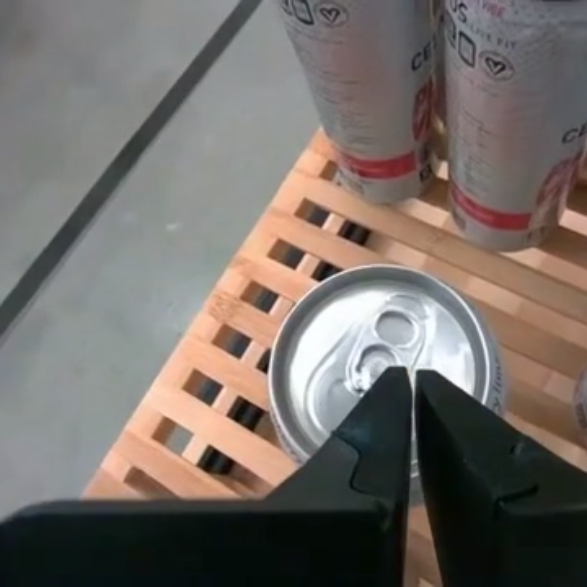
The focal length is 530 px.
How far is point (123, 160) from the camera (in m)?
1.592
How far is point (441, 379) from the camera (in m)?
0.098
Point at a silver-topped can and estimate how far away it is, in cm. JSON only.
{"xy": [333, 353], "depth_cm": 13.3}
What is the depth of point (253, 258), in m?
0.284
